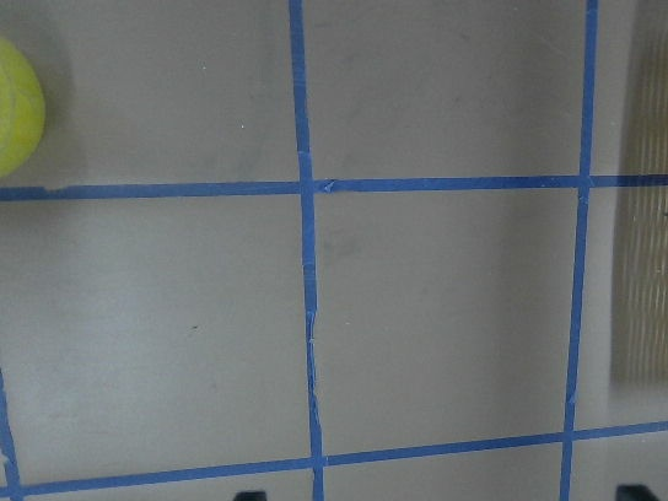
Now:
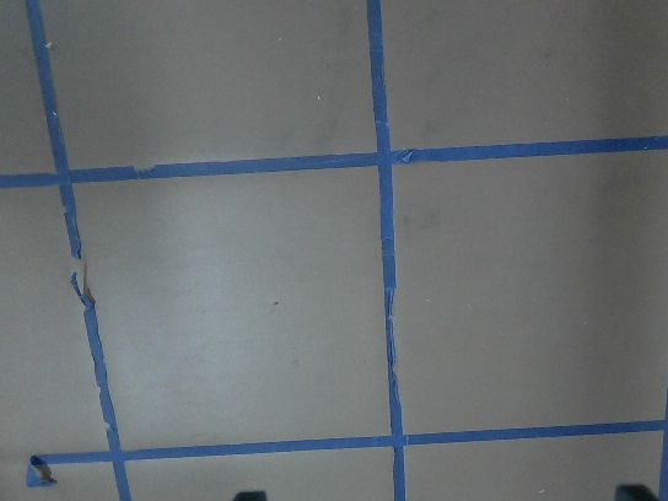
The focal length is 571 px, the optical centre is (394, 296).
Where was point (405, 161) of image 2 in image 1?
[327, 190]
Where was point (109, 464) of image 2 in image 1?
[6, 500]
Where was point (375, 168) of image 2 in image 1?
[297, 196]
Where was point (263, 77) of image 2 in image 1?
[186, 104]
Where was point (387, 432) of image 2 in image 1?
[307, 454]
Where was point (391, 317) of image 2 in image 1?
[311, 340]
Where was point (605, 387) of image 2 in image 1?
[511, 403]
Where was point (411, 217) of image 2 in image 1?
[332, 244]
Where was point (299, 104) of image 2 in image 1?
[222, 132]
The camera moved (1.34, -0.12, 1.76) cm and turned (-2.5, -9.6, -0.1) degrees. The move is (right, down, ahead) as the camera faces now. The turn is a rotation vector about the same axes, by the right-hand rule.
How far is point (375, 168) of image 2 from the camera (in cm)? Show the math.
Same point in image 1: (297, 196)
Lens distortion: small
Corrected for the turn = (297, 196) rotated by (2.5, 9.6, 0.1) degrees = (393, 172)
Disparity in x = 393 - 375 = 18 px
Pixels from centre = 393 - 394 = -1 px
Depth = (focal length * move right - pixels from centre * move ahead) / disparity = (571 * 1.34 - (-1) * 1.76) / 18 = (765.14 - (-1.76)) / 18 = 766.9 / 18 = 42.6 cm
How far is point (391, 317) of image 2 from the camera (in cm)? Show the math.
Same point in image 1: (311, 340)
Lens distortion: small
Corrected for the turn = (311, 340) rotated by (2.5, 9.6, 0.1) degrees = (407, 315)
Disparity in x = 407 - 391 = 16 px
Pixels from centre = 407 - 394 = 13 px
Depth = (focal length * move right - pixels from centre * move ahead) / disparity = (571 * 1.34 - 13 * 1.76) / 16 = (765.14 - 22.88) / 16 = 742.26 / 16 = 46.4 cm
